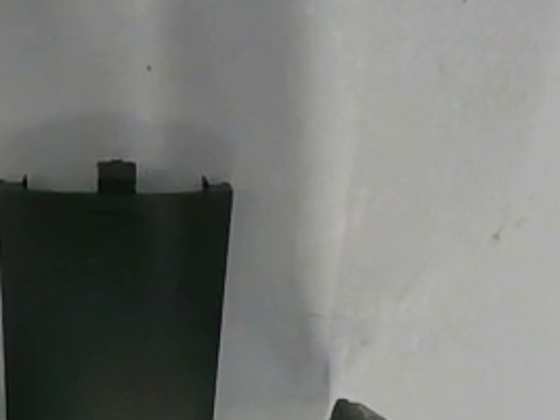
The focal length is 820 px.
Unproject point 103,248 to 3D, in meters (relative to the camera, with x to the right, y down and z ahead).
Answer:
(-0.029, 0.006, 0.133)

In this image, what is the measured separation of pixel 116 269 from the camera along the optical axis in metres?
0.135

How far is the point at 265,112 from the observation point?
0.461 ft

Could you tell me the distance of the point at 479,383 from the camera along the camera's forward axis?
0.168 metres

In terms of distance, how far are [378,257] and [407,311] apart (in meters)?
0.013

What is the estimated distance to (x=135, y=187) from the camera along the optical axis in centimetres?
13.5

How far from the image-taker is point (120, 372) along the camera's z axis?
14.2 centimetres

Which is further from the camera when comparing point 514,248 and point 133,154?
point 514,248

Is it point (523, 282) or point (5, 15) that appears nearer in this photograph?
point (5, 15)

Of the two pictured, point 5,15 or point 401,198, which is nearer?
point 5,15

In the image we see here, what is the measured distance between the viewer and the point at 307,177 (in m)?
0.146

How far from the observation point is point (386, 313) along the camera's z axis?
0.158 m

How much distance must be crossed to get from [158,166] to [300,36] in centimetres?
3.1

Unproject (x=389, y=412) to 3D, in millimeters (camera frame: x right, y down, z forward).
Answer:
(22, 41, 166)

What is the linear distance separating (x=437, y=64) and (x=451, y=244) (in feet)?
0.108

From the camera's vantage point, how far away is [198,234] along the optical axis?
138 millimetres

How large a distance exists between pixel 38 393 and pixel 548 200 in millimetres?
99

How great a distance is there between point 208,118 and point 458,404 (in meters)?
0.078

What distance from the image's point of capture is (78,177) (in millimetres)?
135

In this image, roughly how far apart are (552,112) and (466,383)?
0.176 feet

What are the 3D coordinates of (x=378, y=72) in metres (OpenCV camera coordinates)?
(0.016, -0.022, 0.143)
